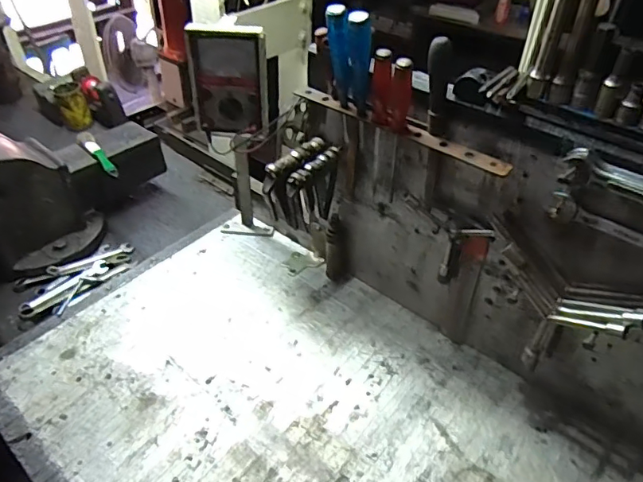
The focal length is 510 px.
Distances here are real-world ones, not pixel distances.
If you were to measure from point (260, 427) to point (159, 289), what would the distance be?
34.6 centimetres

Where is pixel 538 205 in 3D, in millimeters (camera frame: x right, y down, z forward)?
(259, -42, 633)

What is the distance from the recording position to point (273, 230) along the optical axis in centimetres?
107.0

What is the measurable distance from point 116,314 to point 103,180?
1.116 feet

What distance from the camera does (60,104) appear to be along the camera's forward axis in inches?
56.32

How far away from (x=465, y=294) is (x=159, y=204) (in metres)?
0.748

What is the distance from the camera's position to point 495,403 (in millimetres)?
771

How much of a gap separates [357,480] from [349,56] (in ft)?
1.791

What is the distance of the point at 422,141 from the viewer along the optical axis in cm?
65.7

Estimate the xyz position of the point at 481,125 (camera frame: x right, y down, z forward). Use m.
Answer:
(0.190, -0.139, 0.628)

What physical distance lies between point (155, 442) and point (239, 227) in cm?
48.3

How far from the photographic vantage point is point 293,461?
27.27 inches

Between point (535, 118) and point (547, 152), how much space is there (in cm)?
4.0

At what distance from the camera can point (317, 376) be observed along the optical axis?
797 millimetres

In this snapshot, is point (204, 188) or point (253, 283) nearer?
point (253, 283)

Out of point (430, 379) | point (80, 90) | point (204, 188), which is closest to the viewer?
point (430, 379)

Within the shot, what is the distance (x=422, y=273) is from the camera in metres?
0.838

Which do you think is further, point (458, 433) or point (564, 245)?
point (458, 433)

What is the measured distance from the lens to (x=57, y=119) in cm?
154.7

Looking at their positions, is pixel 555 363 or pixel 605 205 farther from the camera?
pixel 555 363

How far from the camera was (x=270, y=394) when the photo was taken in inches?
30.41

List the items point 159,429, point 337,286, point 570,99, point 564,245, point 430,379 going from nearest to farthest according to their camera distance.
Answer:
point 570,99 → point 564,245 → point 159,429 → point 430,379 → point 337,286

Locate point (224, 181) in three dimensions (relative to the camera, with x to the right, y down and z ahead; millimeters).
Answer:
(-235, -144, 1236)
